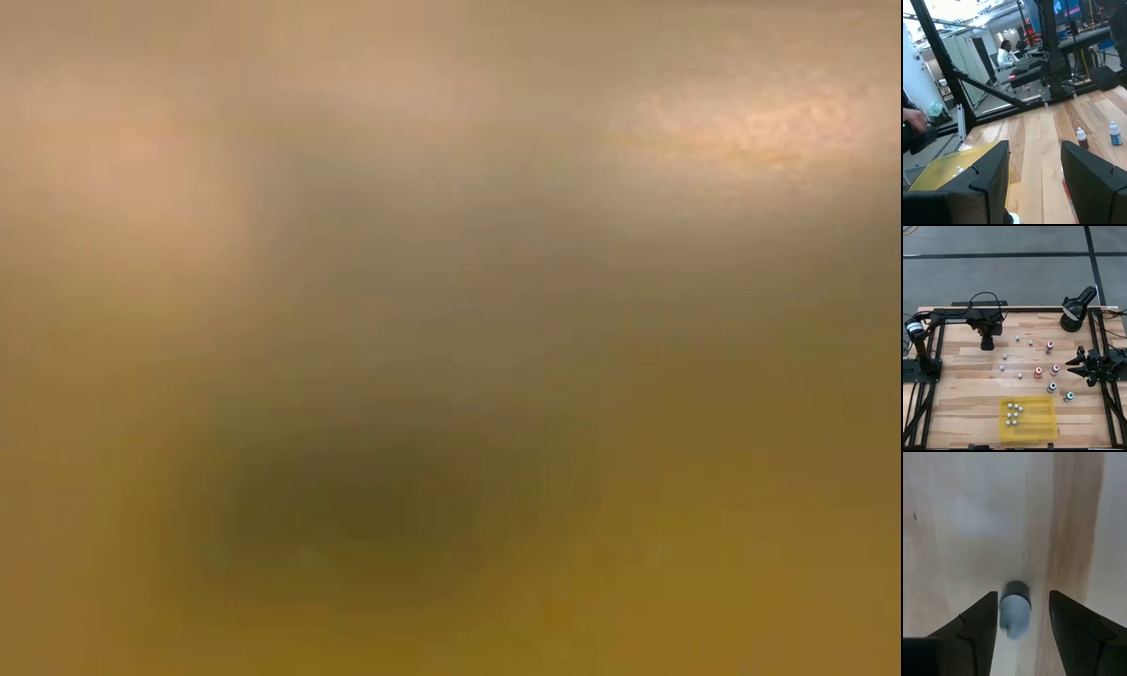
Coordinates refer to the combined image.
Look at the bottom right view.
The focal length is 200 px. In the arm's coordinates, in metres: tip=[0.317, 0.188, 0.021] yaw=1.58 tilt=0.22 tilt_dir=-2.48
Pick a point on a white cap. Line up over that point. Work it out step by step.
White cap: at (1015, 615)
Spot straight below the gripper: (1025, 601)
Error right in the picture ≈ -0.005 m
Error up in the picture ≈ -0.004 m
Picture right, in the arm's axes = (cos(yaw), sin(yaw)) = (cos(1.58), sin(1.58)) = (-0.009, 1.000)
Picture up, in the arm's axes = (-sin(yaw), cos(yaw)) = (-1.000, -0.009)
Move = error right × picture right + error up × picture up = -0.005 × (-0.009, 1.000) + (-0.004) × (-1.000, -0.009) = (0.004, -0.005) m
New position = tip + move = (0.317, 0.188) + (0.004, -0.005) = (0.321, 0.183) m
Distance to move = √(0.004² + (-0.005)²) = 0.006 m
Lined up before moving (within 0.02 m)? 0.006 < 0.02, so yes
